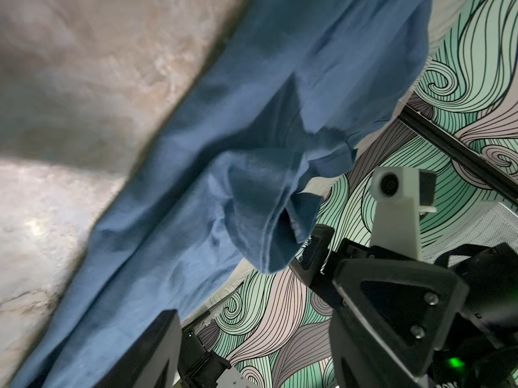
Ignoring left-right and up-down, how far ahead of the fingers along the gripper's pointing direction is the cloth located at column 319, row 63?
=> 62 mm.
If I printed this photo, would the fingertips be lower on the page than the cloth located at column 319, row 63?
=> Yes.
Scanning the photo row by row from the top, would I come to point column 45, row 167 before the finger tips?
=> Yes.
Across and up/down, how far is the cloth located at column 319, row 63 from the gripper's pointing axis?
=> Right 32 mm; up 91 mm.
